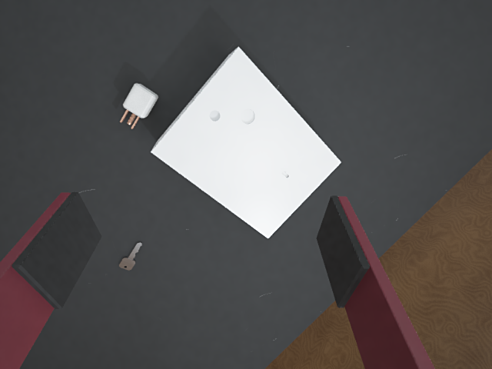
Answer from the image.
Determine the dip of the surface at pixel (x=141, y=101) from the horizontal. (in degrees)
0
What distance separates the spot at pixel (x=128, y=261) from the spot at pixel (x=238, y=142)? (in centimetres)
24.3
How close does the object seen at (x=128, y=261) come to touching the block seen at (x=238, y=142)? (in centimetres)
13.2
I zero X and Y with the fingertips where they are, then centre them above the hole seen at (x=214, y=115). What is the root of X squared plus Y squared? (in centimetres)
3.0
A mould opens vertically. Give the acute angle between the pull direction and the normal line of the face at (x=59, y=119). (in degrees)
0
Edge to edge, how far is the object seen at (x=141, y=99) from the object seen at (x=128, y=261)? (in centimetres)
16.5
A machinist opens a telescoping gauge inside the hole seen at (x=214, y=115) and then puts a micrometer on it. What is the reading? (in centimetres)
1.1
